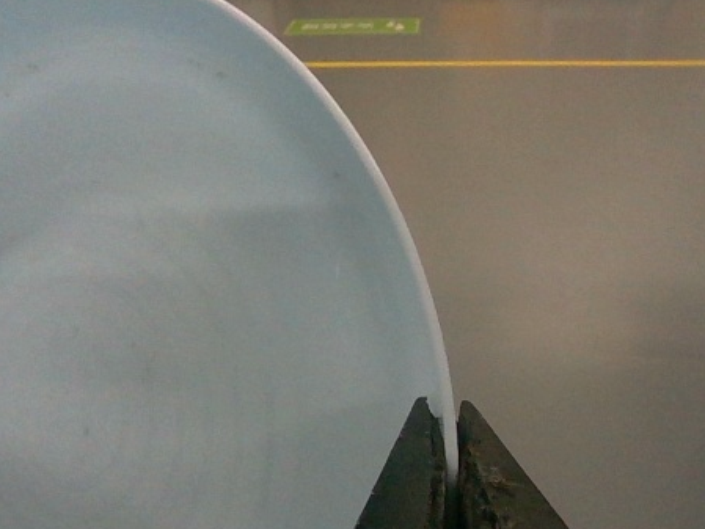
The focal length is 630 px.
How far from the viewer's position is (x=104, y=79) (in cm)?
13.3

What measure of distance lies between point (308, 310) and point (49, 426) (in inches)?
2.62

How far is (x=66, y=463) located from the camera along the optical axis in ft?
0.446

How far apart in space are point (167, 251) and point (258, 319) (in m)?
0.026

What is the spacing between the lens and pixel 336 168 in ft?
0.339

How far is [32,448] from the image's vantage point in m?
0.139

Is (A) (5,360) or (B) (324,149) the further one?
(A) (5,360)

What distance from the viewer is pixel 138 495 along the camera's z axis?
128mm

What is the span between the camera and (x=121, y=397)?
5.21 inches

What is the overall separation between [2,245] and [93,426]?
0.047m

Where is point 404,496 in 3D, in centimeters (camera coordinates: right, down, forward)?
(0.6, 2.8, 7.4)

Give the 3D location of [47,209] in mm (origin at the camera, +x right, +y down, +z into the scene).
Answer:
(-68, -12, 144)

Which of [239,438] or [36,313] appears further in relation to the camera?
[36,313]

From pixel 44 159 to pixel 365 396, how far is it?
0.091 m

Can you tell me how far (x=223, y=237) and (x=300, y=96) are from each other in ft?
0.118

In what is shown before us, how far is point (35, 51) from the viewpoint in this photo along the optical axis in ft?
0.447

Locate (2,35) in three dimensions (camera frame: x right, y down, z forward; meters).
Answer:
(-0.073, -0.048, 0.135)

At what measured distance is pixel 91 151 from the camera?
139 millimetres

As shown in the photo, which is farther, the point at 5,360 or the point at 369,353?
the point at 5,360

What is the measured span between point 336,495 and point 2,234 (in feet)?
0.319

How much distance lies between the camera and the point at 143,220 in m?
0.134
